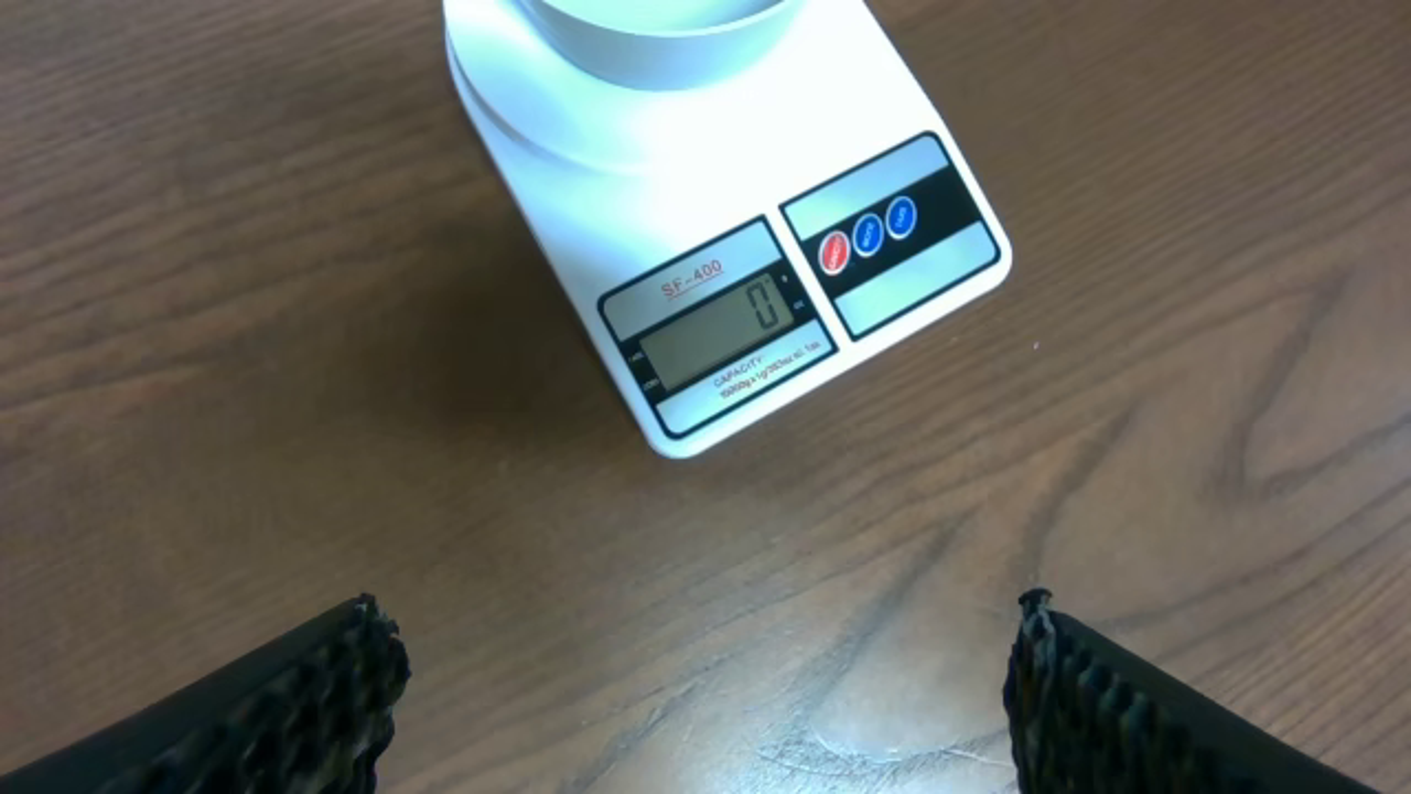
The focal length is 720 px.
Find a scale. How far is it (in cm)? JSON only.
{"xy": [737, 175], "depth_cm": 25.3}
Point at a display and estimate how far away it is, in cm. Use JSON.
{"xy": [746, 316], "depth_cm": 24.9}
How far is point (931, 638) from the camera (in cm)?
25.0
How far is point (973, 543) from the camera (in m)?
0.26
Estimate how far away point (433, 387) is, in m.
0.26
